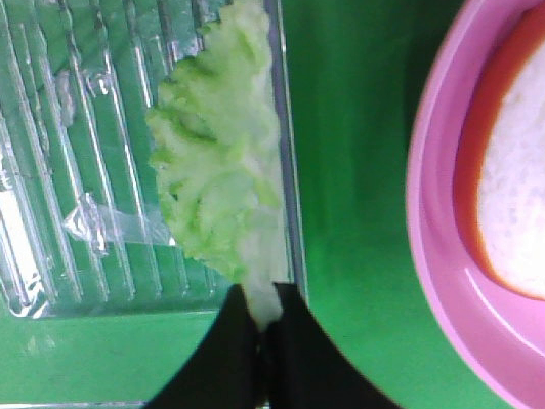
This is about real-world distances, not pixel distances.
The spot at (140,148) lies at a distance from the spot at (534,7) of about 13 centimeters.
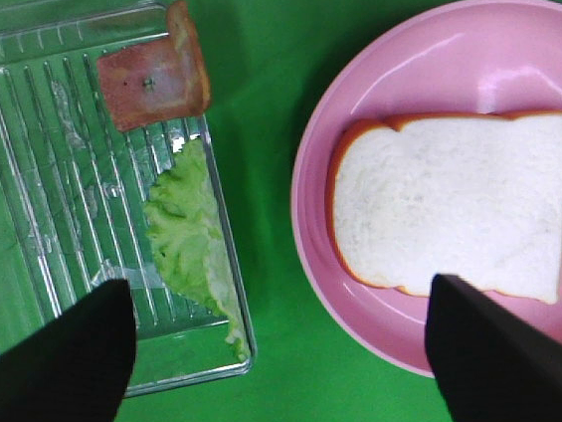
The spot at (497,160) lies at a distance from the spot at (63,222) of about 24 centimeters.
